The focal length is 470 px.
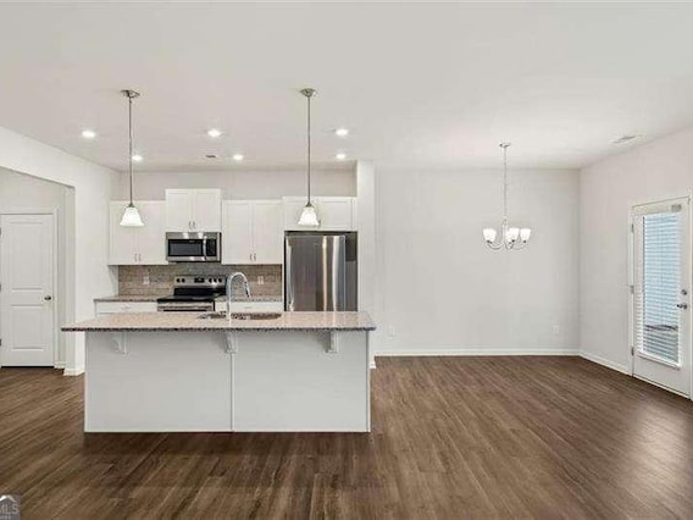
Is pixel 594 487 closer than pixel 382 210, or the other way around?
pixel 594 487

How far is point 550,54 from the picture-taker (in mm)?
3058

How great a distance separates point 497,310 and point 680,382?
242cm

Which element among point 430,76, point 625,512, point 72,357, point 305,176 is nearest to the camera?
point 625,512

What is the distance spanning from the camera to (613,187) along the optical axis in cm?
614

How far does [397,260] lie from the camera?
6.90 m

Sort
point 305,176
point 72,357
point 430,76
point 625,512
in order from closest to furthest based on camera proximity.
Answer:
point 625,512, point 430,76, point 72,357, point 305,176

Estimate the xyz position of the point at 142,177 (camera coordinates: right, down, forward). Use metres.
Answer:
(-3.06, -1.23, 6.89)

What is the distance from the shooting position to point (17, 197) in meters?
6.10

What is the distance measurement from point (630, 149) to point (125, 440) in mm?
6256

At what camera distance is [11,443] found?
3.56 m

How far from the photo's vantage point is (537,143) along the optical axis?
17.7 feet

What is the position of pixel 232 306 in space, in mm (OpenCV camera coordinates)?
(-1520, 626, 6153)

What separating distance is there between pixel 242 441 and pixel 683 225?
482 cm

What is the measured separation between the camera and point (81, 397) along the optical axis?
483 cm

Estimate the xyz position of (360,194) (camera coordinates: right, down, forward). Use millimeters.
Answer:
(187, -880, 6277)

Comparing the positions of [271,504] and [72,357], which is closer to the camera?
[271,504]

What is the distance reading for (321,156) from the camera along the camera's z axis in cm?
599

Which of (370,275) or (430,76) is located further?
(370,275)

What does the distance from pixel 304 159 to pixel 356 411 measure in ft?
11.3

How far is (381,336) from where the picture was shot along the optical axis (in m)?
6.85

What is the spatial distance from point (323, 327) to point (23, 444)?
2514mm

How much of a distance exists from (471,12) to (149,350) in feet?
11.1
